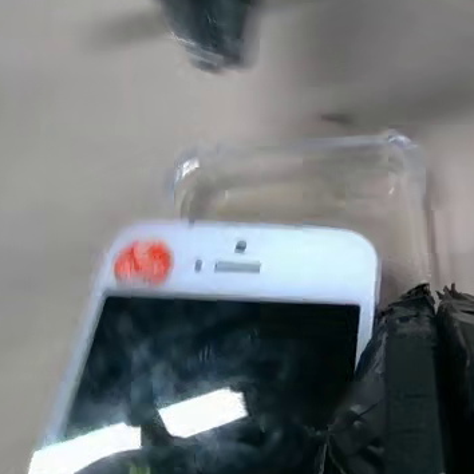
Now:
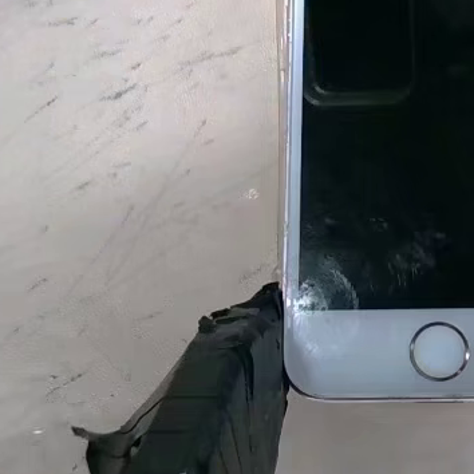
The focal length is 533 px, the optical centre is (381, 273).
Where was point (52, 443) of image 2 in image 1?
out of view
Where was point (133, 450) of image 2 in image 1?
on the gripper
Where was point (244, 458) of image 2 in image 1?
on the gripper
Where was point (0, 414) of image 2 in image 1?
out of view
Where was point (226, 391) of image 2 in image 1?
on the gripper
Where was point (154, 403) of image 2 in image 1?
on the gripper
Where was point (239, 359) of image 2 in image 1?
on the gripper
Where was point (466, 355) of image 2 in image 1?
out of view
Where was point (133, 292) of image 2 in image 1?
out of view
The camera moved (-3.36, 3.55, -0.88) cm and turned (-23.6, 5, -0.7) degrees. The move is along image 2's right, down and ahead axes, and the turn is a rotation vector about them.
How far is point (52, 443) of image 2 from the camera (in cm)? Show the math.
Match in image 1: out of view, so can't triangulate
Depth ≈ 10.9 cm
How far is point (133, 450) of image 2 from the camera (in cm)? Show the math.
Match in image 1: it moves with the camera, so can't triangulate
Depth ≈ 6.0 cm
